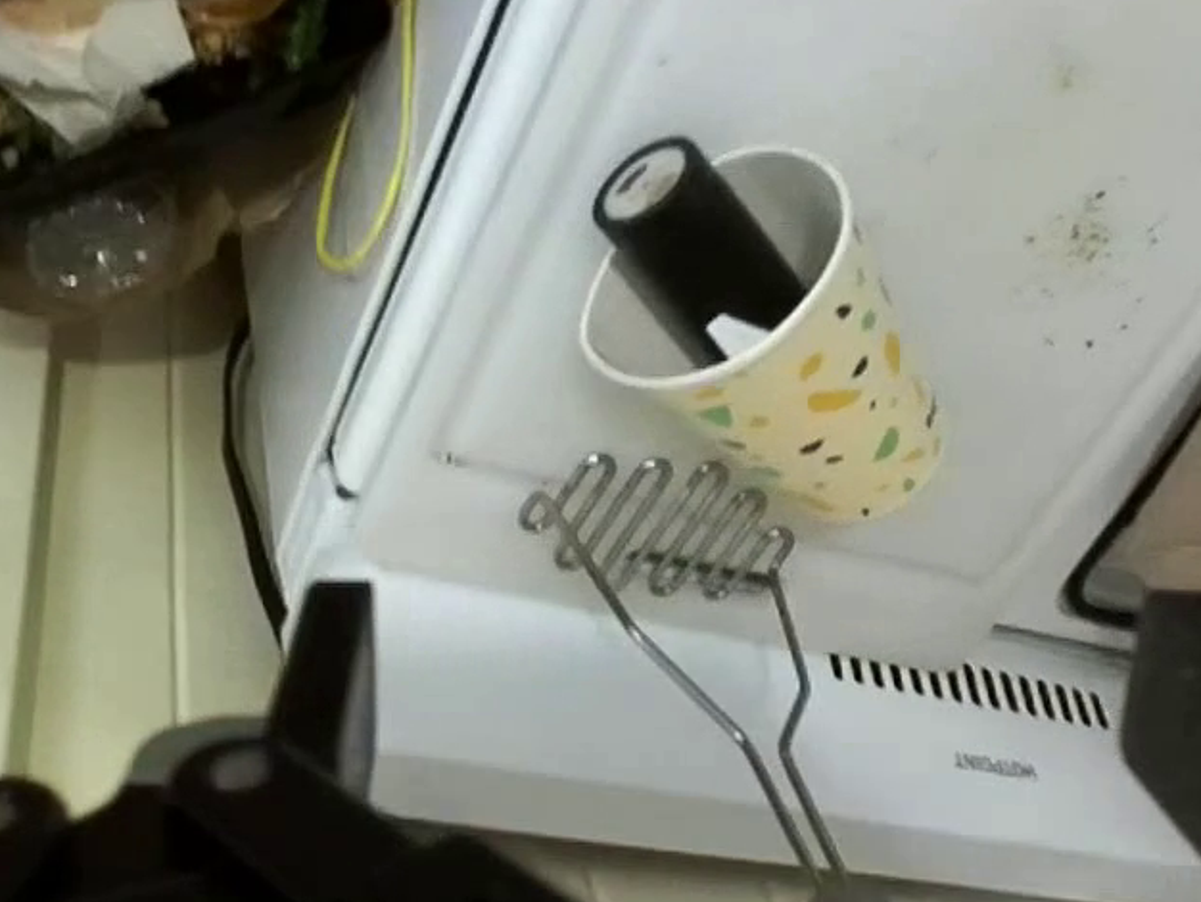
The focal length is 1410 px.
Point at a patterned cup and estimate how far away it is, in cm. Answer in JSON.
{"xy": [816, 411], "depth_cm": 42.0}
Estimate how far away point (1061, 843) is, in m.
0.608
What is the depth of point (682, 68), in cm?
43.0
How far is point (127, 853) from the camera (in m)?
0.113
